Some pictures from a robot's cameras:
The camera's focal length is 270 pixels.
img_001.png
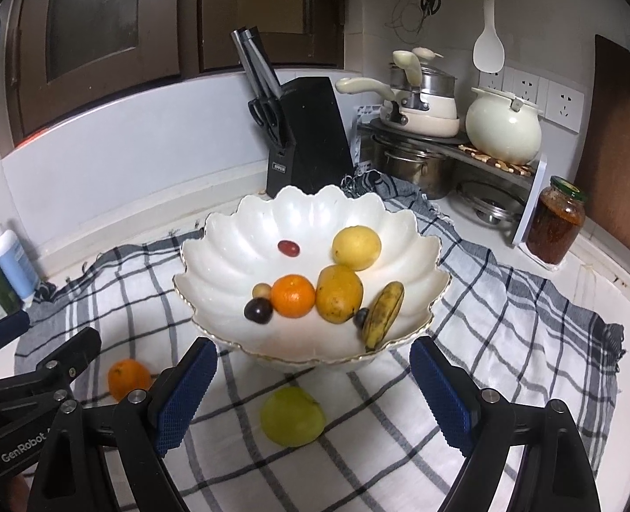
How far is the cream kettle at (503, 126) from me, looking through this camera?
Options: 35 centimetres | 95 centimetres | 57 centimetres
35 centimetres
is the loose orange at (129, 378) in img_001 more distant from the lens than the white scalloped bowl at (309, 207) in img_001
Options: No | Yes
No
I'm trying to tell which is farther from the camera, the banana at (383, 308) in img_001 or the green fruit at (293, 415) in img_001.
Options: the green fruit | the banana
the banana
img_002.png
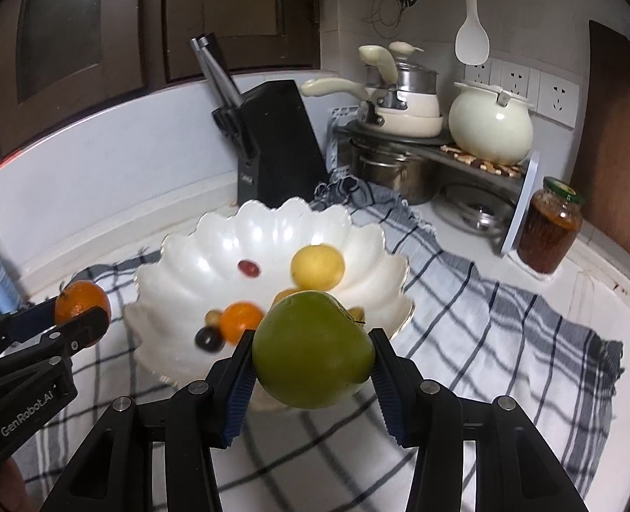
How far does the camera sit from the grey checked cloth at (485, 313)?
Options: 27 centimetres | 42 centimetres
27 centimetres
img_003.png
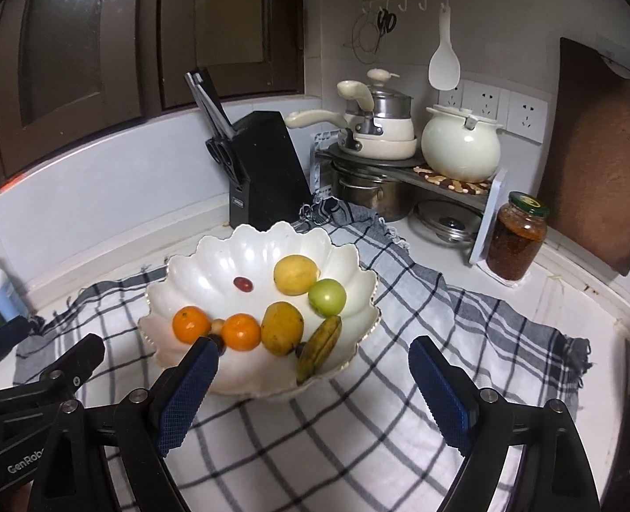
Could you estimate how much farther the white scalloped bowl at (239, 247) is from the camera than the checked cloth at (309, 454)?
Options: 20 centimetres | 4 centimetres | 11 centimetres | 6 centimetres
20 centimetres
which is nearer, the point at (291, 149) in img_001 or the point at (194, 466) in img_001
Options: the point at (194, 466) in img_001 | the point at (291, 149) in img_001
the point at (194, 466) in img_001
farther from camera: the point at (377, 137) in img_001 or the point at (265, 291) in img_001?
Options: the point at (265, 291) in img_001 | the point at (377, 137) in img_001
the point at (377, 137) in img_001
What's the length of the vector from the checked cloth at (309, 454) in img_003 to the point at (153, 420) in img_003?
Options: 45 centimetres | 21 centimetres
21 centimetres
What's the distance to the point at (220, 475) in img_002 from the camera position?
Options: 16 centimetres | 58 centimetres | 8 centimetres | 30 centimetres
16 centimetres
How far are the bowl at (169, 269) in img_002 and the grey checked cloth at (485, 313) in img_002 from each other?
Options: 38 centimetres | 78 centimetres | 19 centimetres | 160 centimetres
38 centimetres
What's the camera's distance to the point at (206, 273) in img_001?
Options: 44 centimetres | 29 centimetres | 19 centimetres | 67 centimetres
29 centimetres
